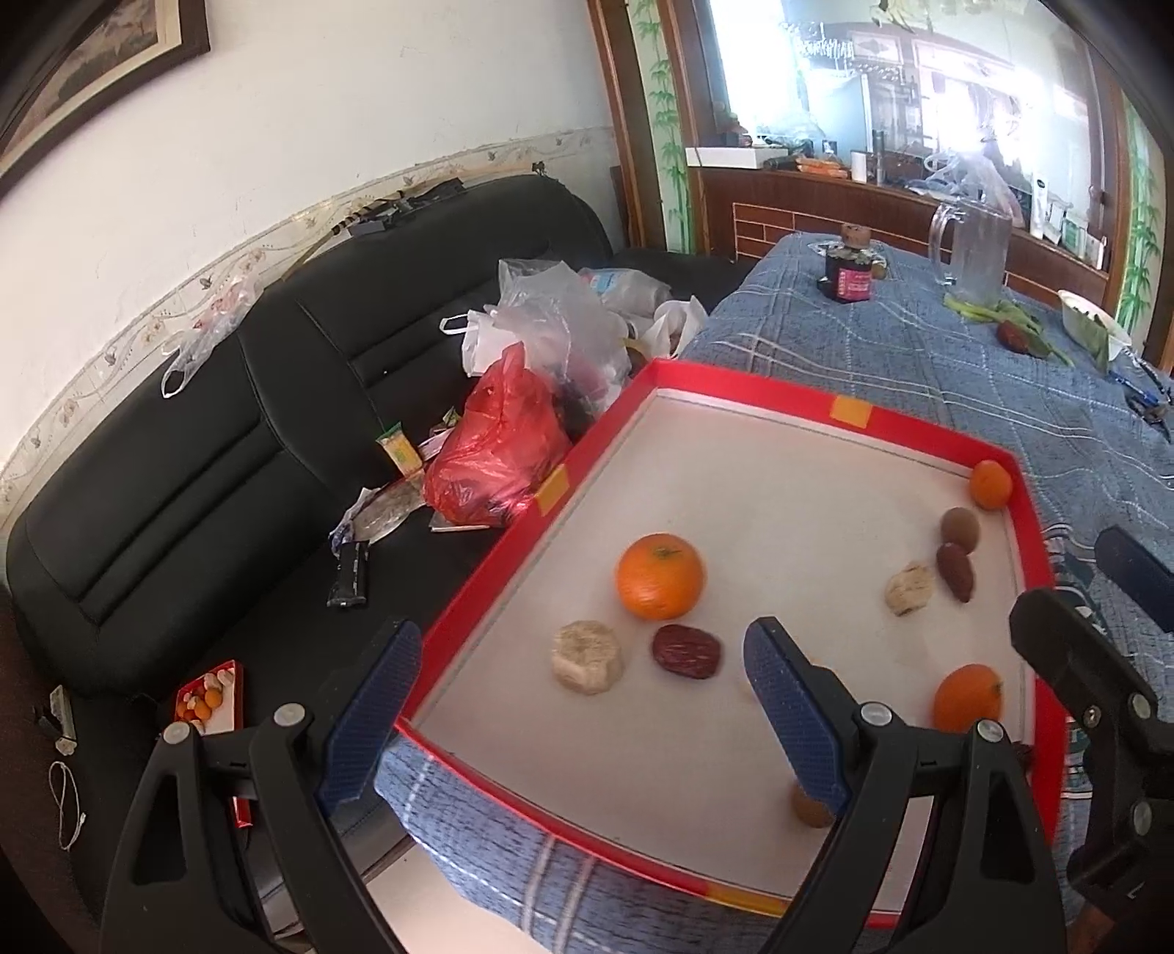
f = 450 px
the pale cake aperture needed (centimeters): 2.5
Euclidean distance the date at (686,652) to the pale cake at (587,657) (centimeters): 3.5
